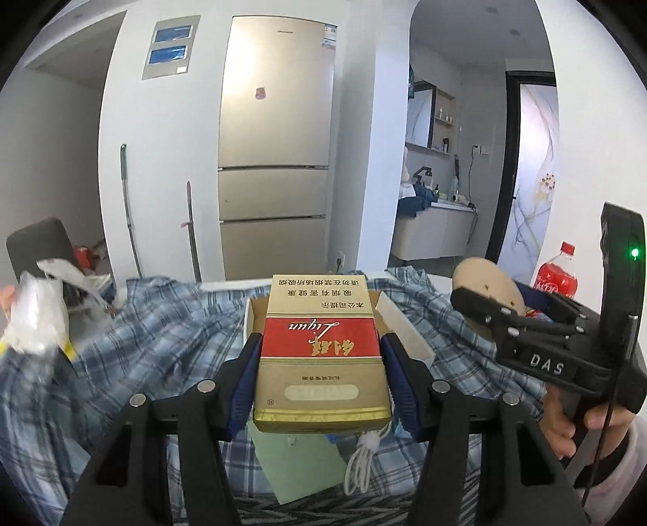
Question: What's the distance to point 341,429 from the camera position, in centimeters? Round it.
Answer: roughly 9cm

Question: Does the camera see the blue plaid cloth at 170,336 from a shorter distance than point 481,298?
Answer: nope

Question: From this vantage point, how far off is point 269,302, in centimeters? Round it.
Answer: roughly 13cm

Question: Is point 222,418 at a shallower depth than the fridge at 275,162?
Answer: yep

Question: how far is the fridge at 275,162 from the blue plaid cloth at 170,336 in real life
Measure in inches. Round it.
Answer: roughly 37in

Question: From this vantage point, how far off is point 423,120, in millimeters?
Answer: roughly 1762mm

